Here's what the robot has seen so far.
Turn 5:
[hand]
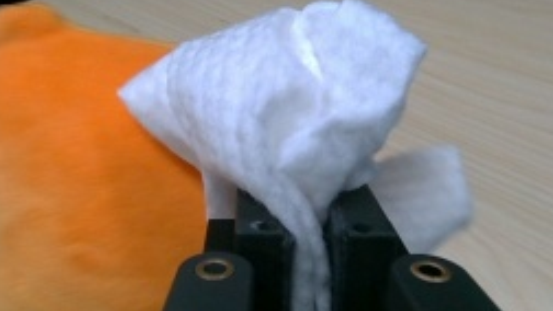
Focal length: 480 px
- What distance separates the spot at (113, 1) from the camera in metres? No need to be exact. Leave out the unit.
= 0.48
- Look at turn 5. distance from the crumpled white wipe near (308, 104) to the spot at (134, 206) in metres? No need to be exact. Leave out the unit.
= 0.05
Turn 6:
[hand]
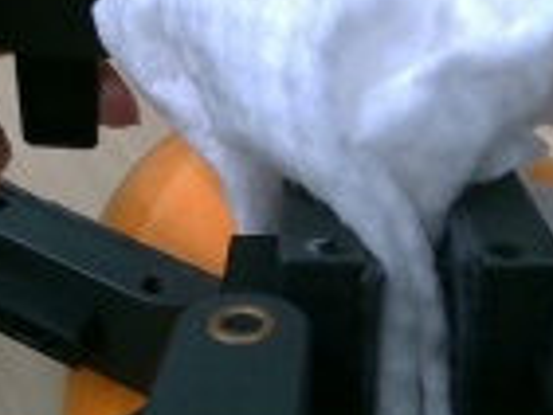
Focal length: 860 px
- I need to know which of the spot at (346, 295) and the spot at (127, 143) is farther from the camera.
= spot at (127, 143)
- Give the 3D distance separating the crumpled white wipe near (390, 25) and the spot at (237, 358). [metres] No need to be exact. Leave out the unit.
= 0.04
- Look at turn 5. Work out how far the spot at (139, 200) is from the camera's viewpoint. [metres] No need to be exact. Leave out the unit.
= 0.10
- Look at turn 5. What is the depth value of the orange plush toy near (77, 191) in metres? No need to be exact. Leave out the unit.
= 0.10
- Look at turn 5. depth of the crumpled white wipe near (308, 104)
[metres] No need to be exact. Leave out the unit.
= 0.09
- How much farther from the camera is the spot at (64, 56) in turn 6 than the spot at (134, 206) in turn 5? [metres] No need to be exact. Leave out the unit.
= 0.09
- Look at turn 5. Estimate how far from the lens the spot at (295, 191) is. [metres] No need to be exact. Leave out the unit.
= 0.08
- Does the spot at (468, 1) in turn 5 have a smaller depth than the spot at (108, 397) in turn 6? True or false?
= false
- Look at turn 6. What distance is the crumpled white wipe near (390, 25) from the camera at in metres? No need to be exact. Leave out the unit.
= 0.08
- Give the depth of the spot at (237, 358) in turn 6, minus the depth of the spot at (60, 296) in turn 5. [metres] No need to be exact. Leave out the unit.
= -0.03
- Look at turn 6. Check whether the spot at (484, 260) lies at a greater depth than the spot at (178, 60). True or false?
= false
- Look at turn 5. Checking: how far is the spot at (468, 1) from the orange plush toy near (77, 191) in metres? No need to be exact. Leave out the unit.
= 0.40
